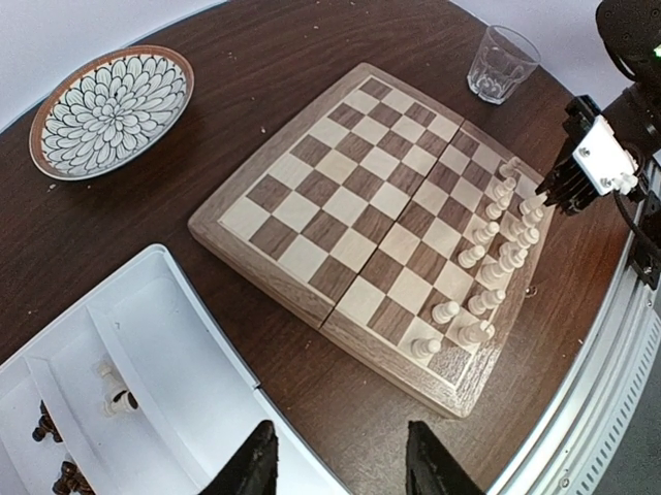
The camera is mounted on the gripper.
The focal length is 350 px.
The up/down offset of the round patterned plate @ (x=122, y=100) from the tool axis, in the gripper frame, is 12.1 centimeters up.
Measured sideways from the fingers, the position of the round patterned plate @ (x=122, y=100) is 26.4 centimeters to the left.
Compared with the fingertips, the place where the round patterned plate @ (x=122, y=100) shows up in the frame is higher.
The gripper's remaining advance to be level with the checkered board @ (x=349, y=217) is 22.2 centimeters.
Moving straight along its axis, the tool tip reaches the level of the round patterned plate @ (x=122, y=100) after 31.4 centimeters.
